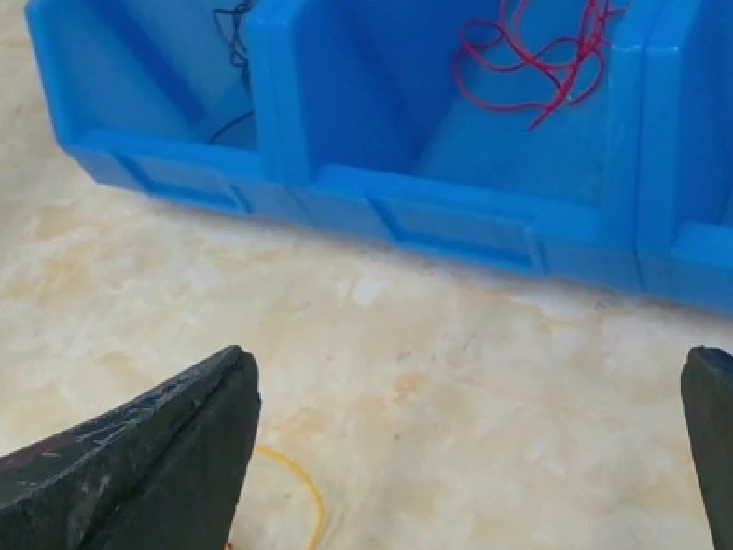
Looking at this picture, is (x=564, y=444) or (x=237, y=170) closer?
(x=564, y=444)

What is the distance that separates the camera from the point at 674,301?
28.1 cm

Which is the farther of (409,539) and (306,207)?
(306,207)

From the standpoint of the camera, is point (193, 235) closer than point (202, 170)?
No

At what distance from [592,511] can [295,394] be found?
13.8 centimetres

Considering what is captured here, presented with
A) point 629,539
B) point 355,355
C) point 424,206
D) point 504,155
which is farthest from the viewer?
point 504,155

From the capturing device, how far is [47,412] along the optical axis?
407 mm

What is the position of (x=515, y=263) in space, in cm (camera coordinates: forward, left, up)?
(31.5, -6.0, 0.4)

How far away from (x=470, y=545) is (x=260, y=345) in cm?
14.0

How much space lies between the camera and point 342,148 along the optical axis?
0.352 m

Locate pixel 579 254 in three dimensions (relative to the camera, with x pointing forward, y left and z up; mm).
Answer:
(283, -77, 7)

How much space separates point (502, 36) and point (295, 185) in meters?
0.162

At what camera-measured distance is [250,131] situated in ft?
1.520

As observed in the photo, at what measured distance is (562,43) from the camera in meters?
0.411

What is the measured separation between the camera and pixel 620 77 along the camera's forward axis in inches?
9.51

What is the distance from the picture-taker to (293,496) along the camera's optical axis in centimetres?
32.7

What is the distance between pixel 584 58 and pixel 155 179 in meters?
0.226

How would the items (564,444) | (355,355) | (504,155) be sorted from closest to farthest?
1. (564,444)
2. (355,355)
3. (504,155)

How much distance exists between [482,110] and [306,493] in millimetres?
203

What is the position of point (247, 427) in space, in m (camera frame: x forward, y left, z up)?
(0.148, 0.020, -0.027)

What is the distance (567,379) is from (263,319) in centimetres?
14.9

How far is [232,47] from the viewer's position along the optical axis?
1.623ft

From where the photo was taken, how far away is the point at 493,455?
302 mm
